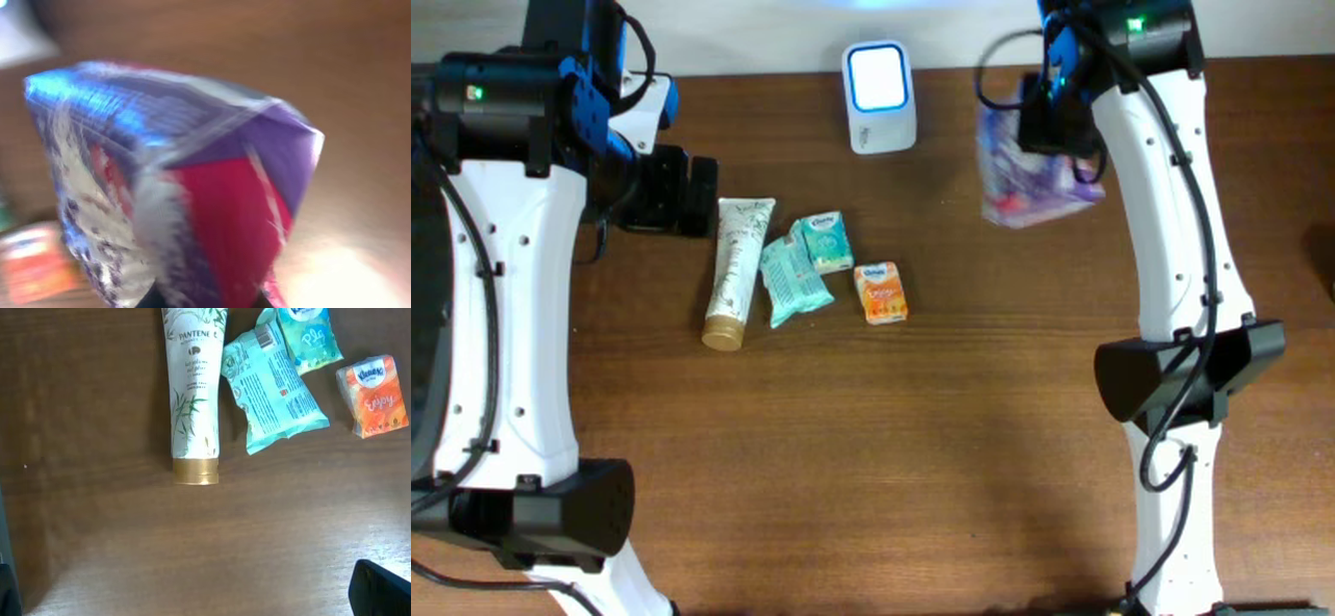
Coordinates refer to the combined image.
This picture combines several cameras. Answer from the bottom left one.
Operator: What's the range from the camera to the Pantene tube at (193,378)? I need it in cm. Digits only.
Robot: 32
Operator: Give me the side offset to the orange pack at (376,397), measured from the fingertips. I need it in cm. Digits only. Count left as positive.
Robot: -19
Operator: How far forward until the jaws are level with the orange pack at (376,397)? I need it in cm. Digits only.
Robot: 26
